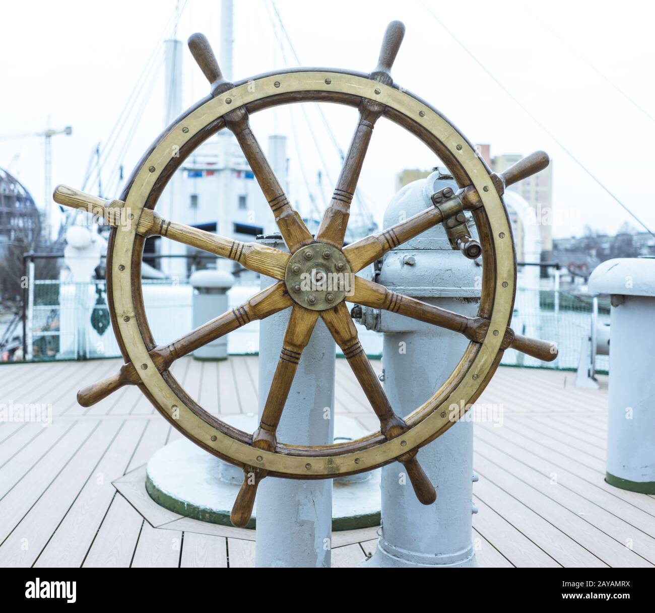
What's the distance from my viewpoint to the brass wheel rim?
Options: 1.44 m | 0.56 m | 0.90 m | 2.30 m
2.30 m
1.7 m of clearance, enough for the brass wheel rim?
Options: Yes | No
Yes
